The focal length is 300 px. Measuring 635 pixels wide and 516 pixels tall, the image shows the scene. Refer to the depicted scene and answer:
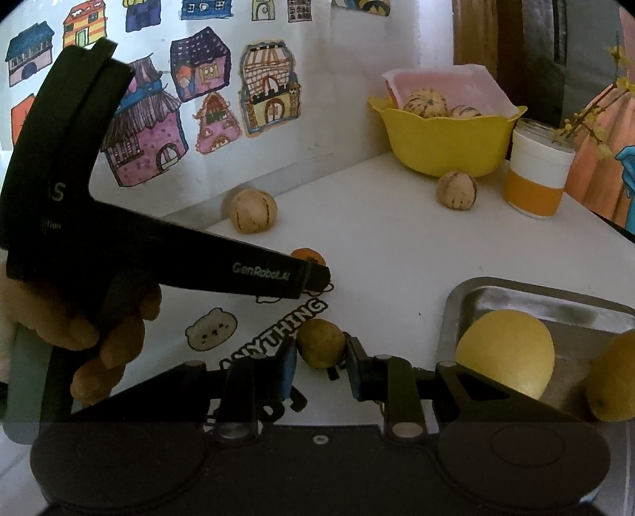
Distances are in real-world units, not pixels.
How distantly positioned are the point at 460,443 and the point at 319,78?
368mm

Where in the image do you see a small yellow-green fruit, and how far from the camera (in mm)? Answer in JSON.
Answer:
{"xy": [322, 343], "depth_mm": 132}

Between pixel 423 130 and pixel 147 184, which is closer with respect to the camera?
pixel 147 184

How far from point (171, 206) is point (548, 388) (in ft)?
1.093

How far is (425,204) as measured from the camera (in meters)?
0.310

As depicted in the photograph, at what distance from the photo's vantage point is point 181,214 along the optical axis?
0.271 metres

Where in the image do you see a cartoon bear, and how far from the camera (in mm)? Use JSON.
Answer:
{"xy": [210, 330], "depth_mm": 195}

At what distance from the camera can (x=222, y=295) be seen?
22.1cm

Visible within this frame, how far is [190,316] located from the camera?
20.6 cm

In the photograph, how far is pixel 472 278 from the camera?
200mm

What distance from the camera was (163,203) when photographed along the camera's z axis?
24.3cm

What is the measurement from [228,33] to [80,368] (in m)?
0.285

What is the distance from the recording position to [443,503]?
0.113 feet

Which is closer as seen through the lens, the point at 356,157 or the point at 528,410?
the point at 528,410

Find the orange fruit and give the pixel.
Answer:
(308, 256)

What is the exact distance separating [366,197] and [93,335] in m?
0.298

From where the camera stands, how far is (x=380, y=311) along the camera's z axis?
0.200 metres

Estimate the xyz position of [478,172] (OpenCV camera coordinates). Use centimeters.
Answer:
(19.6, -12.7, 31.8)

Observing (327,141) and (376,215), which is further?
(327,141)

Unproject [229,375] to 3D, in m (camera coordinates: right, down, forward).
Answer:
(-0.028, 0.031, 0.084)
